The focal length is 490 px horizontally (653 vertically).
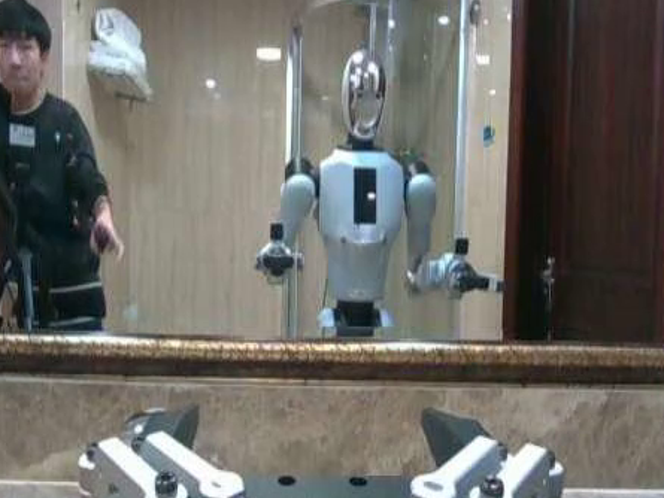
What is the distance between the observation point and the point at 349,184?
73.2 cm

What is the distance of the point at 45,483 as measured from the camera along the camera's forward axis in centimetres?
34.0

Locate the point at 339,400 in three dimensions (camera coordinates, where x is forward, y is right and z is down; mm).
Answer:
(380, 6, 89)

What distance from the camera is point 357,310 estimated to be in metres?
0.726

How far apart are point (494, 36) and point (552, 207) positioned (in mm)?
316

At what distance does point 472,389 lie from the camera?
39.6 cm

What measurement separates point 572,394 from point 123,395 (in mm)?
357

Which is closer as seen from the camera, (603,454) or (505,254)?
(603,454)

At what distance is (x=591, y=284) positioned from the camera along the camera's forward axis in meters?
0.778

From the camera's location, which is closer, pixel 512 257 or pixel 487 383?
pixel 487 383

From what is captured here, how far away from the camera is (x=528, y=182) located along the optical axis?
0.872m

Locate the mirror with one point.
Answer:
(251,121)

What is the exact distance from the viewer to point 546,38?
873 millimetres

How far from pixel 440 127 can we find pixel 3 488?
1.142m

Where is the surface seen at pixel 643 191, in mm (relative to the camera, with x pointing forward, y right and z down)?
(667, 404, -56)

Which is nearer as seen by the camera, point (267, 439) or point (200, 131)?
point (267, 439)

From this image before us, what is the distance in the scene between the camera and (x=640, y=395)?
1.357ft

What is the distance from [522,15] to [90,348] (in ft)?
2.830
